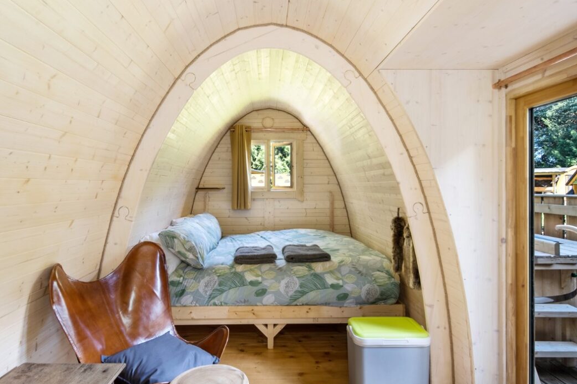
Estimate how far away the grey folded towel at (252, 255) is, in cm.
305.3
